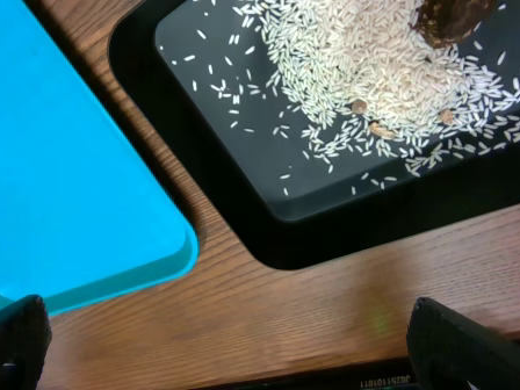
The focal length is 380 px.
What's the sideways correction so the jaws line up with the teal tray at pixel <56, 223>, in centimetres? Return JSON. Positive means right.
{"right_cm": -15.6}
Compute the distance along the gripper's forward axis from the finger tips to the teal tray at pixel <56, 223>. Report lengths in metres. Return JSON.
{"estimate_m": 0.220}
